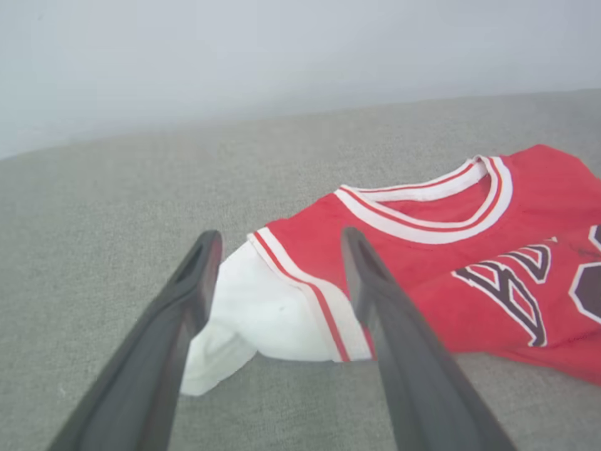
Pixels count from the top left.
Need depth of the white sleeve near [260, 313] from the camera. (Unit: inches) 6.1 inches.
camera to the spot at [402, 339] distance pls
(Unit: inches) 2.7 inches.
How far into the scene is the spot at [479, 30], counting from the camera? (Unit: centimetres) 49.8 centimetres.
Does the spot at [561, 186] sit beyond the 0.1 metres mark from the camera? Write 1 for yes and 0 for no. 1
